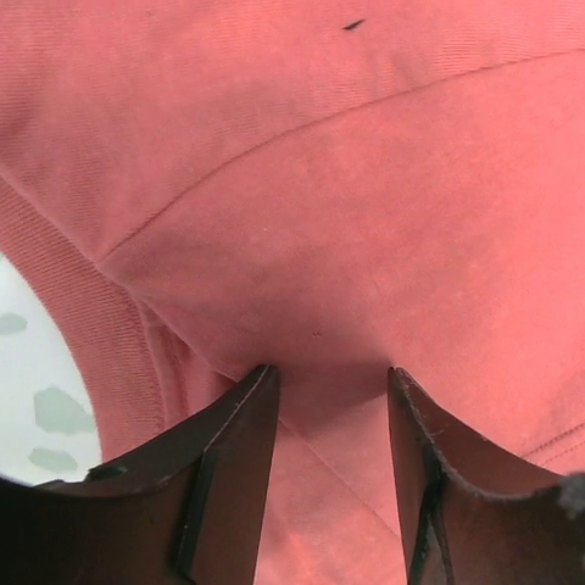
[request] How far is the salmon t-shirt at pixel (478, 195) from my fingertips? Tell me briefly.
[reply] 2.8 inches from the fingertips.
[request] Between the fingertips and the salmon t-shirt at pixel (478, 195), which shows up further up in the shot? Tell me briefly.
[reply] In the shot, the salmon t-shirt at pixel (478, 195) appears further up.
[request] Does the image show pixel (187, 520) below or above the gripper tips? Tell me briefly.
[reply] Pixel (187, 520) appears below the gripper tips in the image.
